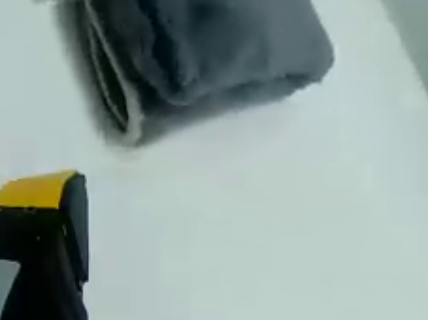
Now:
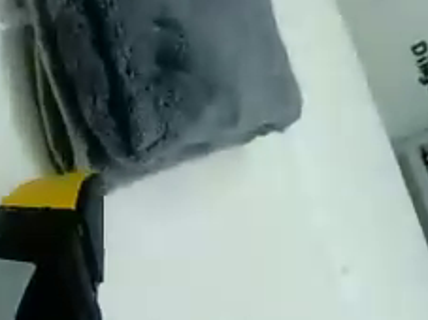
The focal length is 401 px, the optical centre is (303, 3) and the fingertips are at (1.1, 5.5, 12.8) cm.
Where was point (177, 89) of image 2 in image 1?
[211, 33]
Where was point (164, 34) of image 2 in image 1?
out of view
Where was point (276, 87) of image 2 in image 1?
[305, 36]
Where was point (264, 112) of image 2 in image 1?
[295, 57]
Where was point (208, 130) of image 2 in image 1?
[243, 72]
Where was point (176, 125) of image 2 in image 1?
[213, 65]
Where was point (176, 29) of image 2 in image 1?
out of view
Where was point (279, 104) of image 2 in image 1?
[310, 50]
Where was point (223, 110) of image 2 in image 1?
[255, 53]
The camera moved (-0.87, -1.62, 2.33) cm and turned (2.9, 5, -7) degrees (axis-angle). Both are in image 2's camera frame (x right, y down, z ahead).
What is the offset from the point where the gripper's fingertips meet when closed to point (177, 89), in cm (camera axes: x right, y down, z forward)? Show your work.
In image 1: (211, 33)
Lens distortion: too large to triangulate
Estimated depth ≈ 14.0 cm
Right of the camera ≈ -4.6 cm
Down from the camera ≈ 3.2 cm
From the fingertips = (right, down, depth) - fingertips = (-4.6, 3.2, 14.0) - (1.1, 5.5, 12.8) = (-5.7, -2.3, 1.2) cm
Between the fingers? no
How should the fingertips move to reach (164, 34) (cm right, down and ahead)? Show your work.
In image 1: out of view, so can't triangulate
Estimated depth ≈ 14.8 cm
Right of the camera ≈ -5.3 cm
Down from the camera ≈ 1.2 cm
From the fingertips = (right, down, depth) - fingertips = (-5.3, 1.2, 14.8) - (1.1, 5.5, 12.8) = (-6.4, -4.3, 2.0) cm
Between the fingers? no
